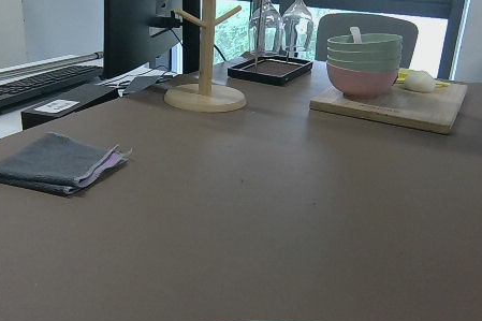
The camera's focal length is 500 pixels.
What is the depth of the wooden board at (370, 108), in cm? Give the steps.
True size ≈ 25.9 cm
Edges: (312, 108), (458, 108)
Size in pixels = 458 - 312 = 146 px
Distance from the camera = focal length · true size / size in pixels = 500 · 25.9 / 146 = 88.7 cm
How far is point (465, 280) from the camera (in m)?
0.43
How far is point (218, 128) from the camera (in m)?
0.78
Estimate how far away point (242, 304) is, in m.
0.39
